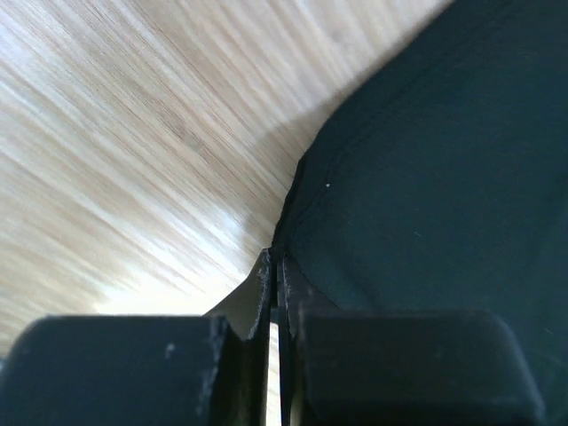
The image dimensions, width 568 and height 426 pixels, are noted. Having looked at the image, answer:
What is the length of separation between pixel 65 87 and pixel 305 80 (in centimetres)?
8.7

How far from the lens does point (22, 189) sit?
135mm

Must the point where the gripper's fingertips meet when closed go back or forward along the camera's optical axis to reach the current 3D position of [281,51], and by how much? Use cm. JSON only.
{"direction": "back", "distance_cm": 2.0}

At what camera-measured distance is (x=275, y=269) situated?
4.85 inches

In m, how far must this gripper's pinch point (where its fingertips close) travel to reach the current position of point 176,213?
0.05

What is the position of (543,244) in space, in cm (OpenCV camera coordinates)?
(15.8, 1.8, 21.0)

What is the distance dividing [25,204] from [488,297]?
0.26 metres

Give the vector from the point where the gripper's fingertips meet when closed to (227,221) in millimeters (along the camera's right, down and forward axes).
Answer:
(-23, -15, 13)

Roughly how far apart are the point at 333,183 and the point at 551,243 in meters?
0.15

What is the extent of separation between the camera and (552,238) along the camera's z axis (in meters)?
0.21

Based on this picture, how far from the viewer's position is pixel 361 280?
196 mm

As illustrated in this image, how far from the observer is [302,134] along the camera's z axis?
148mm

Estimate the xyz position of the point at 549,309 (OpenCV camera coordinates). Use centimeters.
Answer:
(18.5, 6.6, 24.1)

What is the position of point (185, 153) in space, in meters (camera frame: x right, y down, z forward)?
(-0.041, -0.025, 0.142)

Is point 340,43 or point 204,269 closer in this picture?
point 340,43

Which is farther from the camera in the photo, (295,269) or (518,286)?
(518,286)

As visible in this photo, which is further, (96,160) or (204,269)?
(204,269)

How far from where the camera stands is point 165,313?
0.18 m

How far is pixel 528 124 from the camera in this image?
0.547ft

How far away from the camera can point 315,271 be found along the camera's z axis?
0.18m

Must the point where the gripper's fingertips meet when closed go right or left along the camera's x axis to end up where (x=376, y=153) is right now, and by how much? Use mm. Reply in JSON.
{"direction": "right", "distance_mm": 46}

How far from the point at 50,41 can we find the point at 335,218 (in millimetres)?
132

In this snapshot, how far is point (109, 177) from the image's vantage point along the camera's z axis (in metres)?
0.14

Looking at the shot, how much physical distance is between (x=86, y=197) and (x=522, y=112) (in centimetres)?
19.9

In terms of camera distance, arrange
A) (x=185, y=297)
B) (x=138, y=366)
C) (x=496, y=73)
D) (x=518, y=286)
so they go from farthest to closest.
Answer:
(x=518, y=286) → (x=185, y=297) → (x=496, y=73) → (x=138, y=366)

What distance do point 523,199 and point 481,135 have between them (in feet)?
0.18

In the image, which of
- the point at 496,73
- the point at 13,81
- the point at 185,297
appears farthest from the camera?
the point at 185,297
